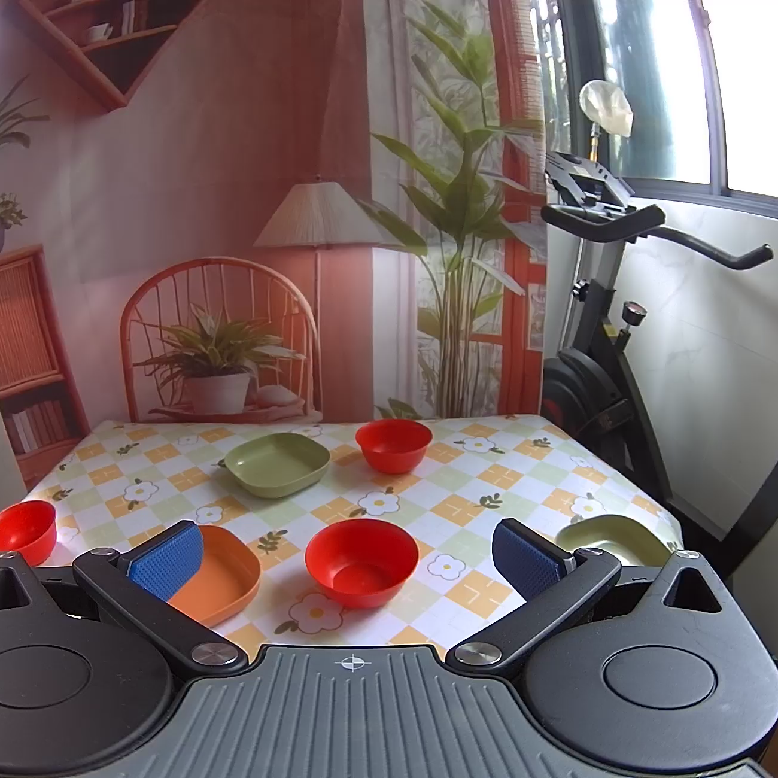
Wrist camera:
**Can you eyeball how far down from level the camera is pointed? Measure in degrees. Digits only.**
22

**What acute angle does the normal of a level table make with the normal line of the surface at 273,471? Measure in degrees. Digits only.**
5

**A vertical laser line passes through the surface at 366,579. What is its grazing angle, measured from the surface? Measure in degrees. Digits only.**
84

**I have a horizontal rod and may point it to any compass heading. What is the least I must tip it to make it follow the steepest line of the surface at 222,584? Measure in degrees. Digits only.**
3

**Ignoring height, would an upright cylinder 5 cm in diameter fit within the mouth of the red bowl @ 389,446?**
yes

